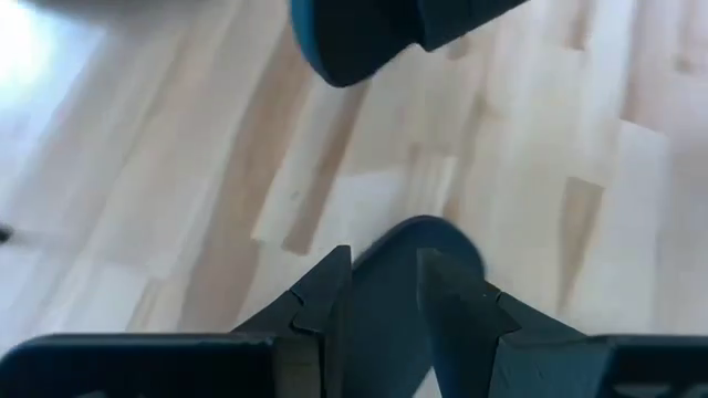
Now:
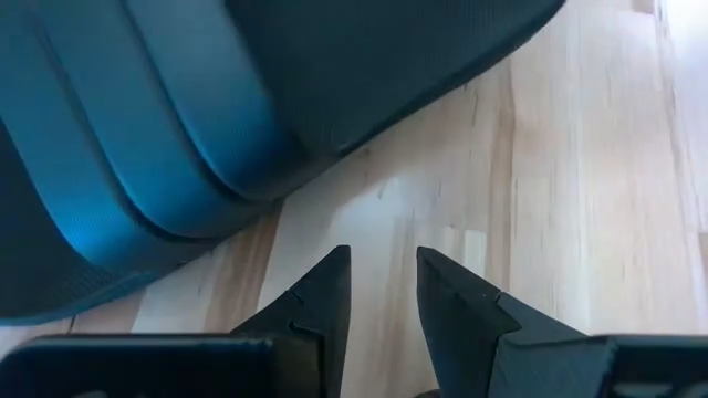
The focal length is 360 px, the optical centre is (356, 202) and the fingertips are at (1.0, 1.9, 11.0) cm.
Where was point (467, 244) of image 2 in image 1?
[445, 166]
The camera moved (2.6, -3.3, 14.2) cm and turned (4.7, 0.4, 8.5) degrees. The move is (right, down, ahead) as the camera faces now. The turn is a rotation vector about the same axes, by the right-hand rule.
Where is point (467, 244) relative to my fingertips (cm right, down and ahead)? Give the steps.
Same point in image 1: (445, 166)
Lens distortion: small
With the camera's turn undone = (445, 166) rotated by (-4.7, -0.4, -8.5) degrees = (438, 183)
Shift in y = 183 - 244 = -61 px
Pixels from centre = 183 - 202 = -19 px
Depth = (focal length · move down - pixels from centre · move ahead) / shift = (360 · (-3.3) - (-19) · 14.2) / (-61) = (-1188 - (-269.8)) / (-61) = -918.2 / (-61) = 15.1 cm
Right of the camera = (x - centre x) · depth / focal length = (467 - 356) · 15.1 / 360 = 4.7 cm
Down from the camera = (y - centre y) · depth / focal length = (244 - 202) · 15.1 / 360 = 1.8 cm
From the fingertips = (right, down, depth) - fingertips = (4.7, 1.8, 15.1) - (1.0, 1.9, 11.0) = (3.7, -0.1, 4.1) cm
Would closing now pinch that exact spot? no
